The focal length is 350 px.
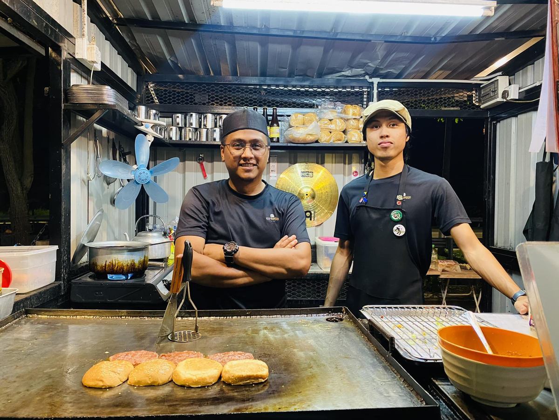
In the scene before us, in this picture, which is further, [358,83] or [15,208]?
[358,83]

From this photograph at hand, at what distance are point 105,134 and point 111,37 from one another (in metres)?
0.92

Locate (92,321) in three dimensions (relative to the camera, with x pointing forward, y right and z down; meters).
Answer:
(1.65, -0.87, 0.52)

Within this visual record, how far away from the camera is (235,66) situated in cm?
464

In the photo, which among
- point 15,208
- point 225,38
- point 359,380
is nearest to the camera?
point 359,380

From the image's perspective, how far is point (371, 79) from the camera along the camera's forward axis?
4.50 m

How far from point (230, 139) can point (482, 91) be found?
12.2 feet

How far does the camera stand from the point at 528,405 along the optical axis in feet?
3.06

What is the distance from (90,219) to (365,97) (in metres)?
3.50

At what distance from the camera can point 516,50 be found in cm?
404

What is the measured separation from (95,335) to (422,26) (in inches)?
151

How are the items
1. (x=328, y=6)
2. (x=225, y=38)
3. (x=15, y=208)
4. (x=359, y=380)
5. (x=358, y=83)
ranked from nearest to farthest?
1. (x=359, y=380)
2. (x=328, y=6)
3. (x=15, y=208)
4. (x=225, y=38)
5. (x=358, y=83)

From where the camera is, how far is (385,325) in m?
1.43

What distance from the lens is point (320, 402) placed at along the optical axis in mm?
1004

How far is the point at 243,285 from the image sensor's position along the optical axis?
2094 millimetres

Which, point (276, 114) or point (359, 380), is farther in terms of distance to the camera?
point (276, 114)

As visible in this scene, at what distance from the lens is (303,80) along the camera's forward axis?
4430mm

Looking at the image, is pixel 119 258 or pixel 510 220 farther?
pixel 510 220

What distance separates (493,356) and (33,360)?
1.45m

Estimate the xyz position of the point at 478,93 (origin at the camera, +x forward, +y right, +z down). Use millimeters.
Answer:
(4531, 2549, -1494)

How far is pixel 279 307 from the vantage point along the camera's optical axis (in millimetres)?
2219

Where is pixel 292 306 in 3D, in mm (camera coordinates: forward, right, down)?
(4324, 162, 1175)

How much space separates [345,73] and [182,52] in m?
2.06
